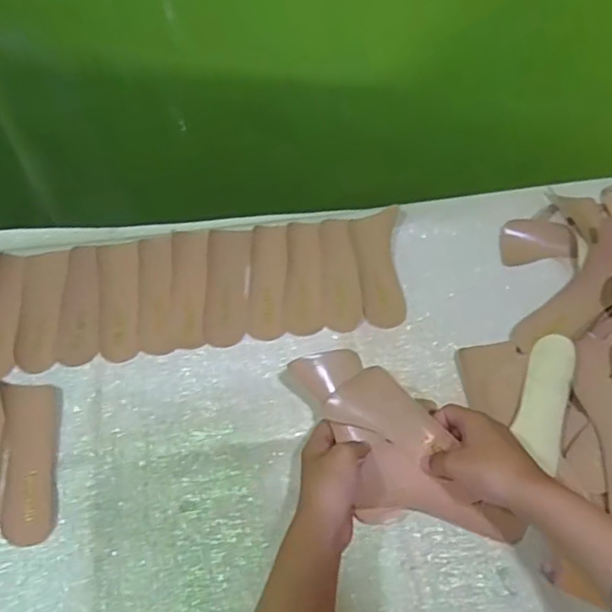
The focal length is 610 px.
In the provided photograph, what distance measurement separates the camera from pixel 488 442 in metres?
0.476

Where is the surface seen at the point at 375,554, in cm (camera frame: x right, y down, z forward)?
(5.9, 21.0, 51.7)

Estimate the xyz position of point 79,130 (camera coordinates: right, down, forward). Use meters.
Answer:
(-0.456, -0.354, 1.234)

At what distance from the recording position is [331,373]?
0.523 meters

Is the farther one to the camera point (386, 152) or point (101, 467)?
point (386, 152)

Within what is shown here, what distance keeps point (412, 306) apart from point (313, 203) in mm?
612

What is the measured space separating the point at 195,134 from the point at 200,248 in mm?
591

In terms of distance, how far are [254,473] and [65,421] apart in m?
0.184

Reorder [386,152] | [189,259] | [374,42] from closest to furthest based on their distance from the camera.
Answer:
[189,259] < [374,42] < [386,152]

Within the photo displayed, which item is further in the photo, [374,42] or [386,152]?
[386,152]

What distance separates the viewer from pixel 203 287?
66.1cm

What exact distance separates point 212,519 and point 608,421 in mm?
371

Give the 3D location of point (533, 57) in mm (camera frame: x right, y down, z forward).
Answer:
(358, -391, 961)

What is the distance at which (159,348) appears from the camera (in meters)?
0.630

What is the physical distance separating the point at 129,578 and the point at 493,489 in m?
0.301

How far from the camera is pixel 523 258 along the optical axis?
681 mm

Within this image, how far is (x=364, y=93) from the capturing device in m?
1.069

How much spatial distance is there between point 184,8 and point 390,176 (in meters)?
0.457

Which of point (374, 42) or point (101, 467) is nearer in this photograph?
point (101, 467)

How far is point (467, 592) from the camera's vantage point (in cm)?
50.4

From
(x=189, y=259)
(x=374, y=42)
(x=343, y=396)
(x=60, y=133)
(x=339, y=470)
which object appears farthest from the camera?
(x=60, y=133)

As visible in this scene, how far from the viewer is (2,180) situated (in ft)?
4.221

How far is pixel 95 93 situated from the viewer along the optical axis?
1.177 meters
